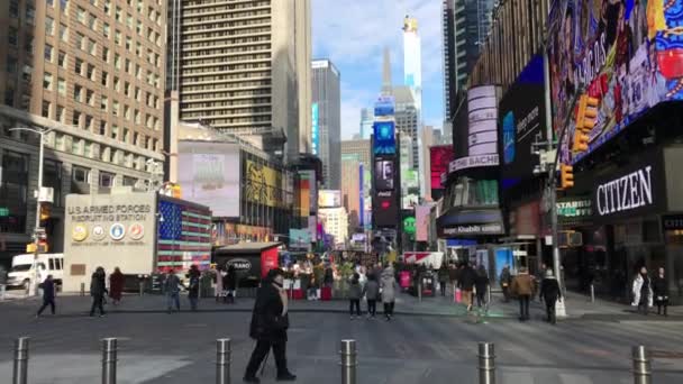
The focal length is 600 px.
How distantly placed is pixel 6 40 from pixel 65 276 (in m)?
31.1

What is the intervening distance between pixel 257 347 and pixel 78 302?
77.6ft

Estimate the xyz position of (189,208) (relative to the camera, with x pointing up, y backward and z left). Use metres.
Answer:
(-1.11, -40.97, 10.38)

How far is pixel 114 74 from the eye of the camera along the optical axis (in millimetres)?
74562

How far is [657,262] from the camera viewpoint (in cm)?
2453

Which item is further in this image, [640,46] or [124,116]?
[124,116]

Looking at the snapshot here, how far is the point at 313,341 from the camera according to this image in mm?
14773

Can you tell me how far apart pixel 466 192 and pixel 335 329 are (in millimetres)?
35655

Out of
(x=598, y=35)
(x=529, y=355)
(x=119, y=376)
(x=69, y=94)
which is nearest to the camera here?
(x=119, y=376)

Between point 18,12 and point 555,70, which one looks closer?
point 555,70

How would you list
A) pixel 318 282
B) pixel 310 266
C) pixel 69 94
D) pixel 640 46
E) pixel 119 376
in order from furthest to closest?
pixel 69 94 → pixel 310 266 → pixel 318 282 → pixel 640 46 → pixel 119 376

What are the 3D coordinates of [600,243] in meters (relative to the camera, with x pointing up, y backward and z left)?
(-2.66, -31.25, -13.47)

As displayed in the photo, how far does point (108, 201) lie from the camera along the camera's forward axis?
120 feet

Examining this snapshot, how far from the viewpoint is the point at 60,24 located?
64688 millimetres

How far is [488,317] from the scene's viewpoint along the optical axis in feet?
70.0

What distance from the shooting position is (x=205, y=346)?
14.0 m

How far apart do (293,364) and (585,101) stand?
10.6 m

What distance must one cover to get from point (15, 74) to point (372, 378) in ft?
196

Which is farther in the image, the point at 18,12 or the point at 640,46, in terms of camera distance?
the point at 18,12

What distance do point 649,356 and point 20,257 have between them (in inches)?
1779

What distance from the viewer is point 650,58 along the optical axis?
819 inches

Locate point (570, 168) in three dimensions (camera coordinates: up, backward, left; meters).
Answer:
(0.76, -19.77, -7.52)

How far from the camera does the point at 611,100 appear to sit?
2511 centimetres
